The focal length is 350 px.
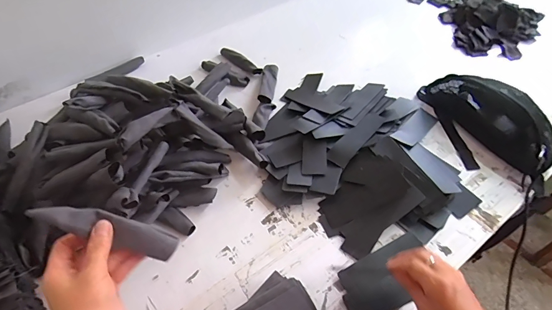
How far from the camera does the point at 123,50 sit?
973 millimetres

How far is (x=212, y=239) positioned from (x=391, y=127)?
0.420 meters

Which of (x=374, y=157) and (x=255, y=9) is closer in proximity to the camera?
(x=374, y=157)

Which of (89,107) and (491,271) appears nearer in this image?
(89,107)

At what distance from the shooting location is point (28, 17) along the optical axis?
87.3 cm

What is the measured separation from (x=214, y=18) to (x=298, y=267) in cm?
86.5

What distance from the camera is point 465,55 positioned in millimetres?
918

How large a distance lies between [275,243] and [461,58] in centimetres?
72.1

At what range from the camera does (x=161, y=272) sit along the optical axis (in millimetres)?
547

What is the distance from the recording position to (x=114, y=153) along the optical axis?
1.751 feet

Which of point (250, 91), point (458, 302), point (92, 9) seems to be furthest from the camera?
point (92, 9)

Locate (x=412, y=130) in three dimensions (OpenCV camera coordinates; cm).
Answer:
(28.6, -5.2, 72.9)

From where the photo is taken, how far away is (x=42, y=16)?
88.6cm

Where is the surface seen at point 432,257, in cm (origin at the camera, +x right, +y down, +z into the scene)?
(19.7, 12.9, 43.6)

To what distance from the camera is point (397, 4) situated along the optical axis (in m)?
1.098

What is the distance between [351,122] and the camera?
2.342 feet

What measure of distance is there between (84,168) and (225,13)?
769 mm

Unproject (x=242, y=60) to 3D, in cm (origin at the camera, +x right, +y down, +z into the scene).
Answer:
(-8.7, -24.3, 88.7)

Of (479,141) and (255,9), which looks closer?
(479,141)

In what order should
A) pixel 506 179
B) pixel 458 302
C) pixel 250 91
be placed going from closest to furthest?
pixel 458 302 → pixel 506 179 → pixel 250 91

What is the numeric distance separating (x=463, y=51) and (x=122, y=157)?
0.873 metres

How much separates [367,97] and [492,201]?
12.54 inches

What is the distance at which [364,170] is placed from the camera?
0.633 metres
